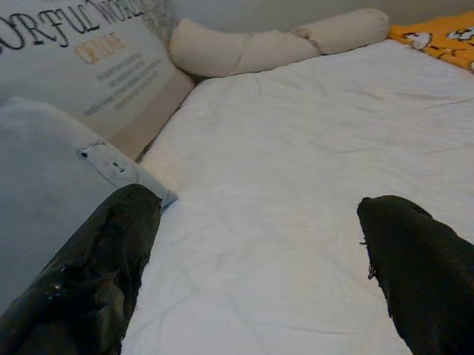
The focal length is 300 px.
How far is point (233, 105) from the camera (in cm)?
79.8
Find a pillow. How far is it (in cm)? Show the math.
Pixel: (344, 32)
Edges: (311, 42), (388, 20)
Size in pixels = √((388 - 311)² + (42 - 20)²) = 80 px
Physical size ≈ 25.6 cm
Distance from the camera = focal length × physical size / size in pixels = 300 × 25.6 / 80 = 96.0 cm
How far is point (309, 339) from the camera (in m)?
0.26
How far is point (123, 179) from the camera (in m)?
0.38
